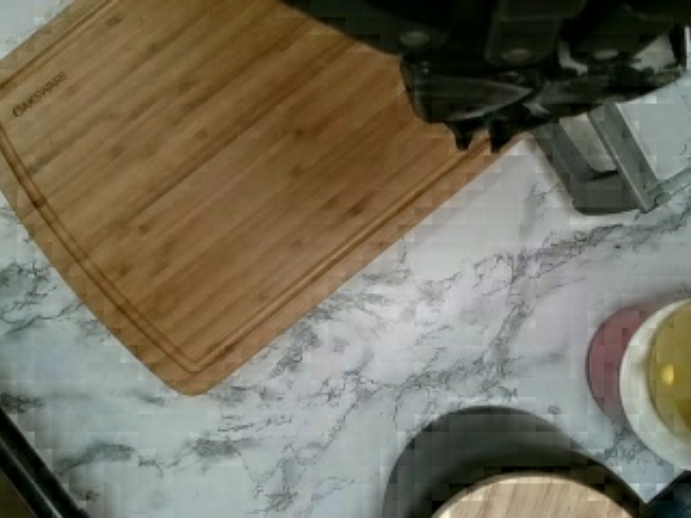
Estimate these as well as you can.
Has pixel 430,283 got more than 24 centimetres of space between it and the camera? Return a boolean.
True
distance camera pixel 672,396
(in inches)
14.6 inches
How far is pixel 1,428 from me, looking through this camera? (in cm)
44.1 centimetres
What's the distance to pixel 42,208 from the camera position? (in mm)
512 millimetres
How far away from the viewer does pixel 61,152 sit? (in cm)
51.1 centimetres
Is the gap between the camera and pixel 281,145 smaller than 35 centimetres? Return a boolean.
False
